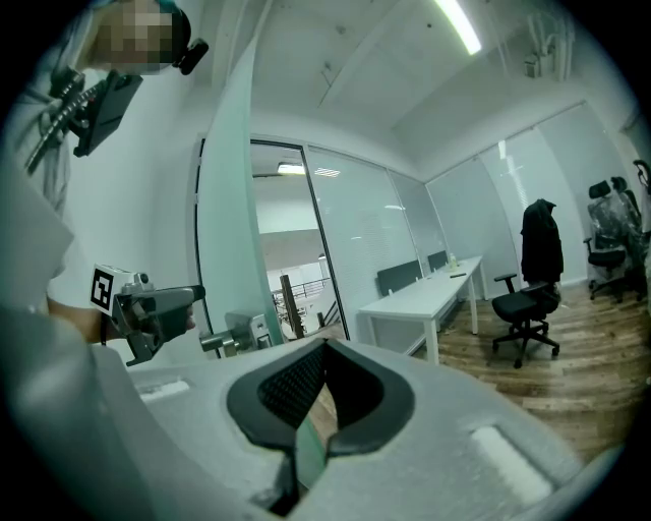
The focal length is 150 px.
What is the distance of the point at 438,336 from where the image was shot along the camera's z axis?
1.529 metres

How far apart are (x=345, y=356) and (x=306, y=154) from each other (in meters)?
1.585

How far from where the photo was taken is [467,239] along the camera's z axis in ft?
6.710

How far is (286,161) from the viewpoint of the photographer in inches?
86.61

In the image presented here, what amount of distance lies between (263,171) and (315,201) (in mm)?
2262

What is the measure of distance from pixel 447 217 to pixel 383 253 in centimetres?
190.7

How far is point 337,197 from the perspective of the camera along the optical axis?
1334 mm

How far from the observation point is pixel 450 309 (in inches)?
81.84

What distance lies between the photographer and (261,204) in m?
2.721

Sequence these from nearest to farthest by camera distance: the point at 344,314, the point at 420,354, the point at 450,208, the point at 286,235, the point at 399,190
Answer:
the point at 344,314 → the point at 420,354 → the point at 399,190 → the point at 450,208 → the point at 286,235

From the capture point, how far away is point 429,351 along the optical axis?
0.711 metres

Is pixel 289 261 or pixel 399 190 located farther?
pixel 289 261

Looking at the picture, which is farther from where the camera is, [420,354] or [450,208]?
[450,208]

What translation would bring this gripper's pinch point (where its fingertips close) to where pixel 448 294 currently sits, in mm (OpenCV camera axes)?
(799, 179, 748)

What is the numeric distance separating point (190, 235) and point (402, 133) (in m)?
3.826

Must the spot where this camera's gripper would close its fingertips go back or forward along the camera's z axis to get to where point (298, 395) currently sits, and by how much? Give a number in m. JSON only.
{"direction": "back", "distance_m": 0.037}

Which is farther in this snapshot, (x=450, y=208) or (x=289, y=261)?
(x=289, y=261)

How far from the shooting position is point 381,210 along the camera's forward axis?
161.7 cm

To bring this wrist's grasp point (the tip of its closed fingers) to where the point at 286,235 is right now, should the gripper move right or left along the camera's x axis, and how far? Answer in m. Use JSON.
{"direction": "left", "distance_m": 0.866}

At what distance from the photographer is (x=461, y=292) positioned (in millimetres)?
2268

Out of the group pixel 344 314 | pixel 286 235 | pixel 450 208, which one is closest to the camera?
pixel 344 314

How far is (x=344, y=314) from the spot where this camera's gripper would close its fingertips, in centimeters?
109.4

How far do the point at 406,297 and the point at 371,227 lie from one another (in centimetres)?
74.1

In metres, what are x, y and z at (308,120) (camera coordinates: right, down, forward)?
(-0.229, -1.586, 1.382)

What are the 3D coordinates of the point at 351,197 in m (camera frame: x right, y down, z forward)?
(0.220, -0.602, 1.423)

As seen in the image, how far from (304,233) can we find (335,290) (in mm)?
2285

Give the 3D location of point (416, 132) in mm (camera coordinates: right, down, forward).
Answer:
(1715, -2484, 2238)
